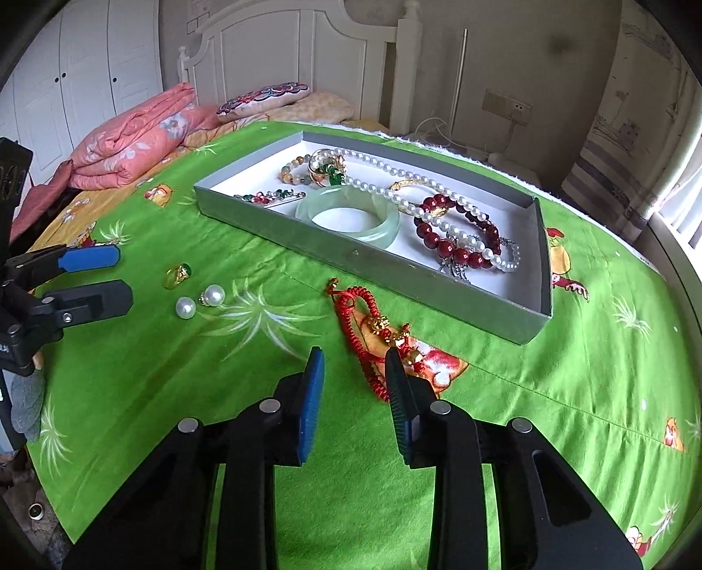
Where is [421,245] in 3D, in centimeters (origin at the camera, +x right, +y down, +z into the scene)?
(5.1, -3.4, 19.8)

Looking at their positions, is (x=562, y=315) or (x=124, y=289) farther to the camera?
(x=562, y=315)

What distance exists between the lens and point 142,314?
0.15m

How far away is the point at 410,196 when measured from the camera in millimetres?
248

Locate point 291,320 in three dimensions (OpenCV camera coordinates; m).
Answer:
(-0.035, 0.018, 0.153)

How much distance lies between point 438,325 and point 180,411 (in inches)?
6.09

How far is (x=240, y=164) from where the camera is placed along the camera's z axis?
23.9cm

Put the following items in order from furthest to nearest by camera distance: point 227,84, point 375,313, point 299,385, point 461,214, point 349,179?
point 227,84 → point 461,214 → point 349,179 → point 375,313 → point 299,385

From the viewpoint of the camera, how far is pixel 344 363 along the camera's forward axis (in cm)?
13.7

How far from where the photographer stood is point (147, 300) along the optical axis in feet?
0.51

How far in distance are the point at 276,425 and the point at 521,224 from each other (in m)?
0.27

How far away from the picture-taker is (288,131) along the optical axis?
0.39m

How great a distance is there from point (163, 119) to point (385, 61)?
894 millimetres

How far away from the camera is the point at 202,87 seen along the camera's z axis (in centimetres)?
111.9

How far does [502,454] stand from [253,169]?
12.07 inches

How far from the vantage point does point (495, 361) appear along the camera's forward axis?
0.14 metres

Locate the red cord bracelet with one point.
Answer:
(373, 323)

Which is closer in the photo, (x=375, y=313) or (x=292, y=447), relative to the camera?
(x=292, y=447)
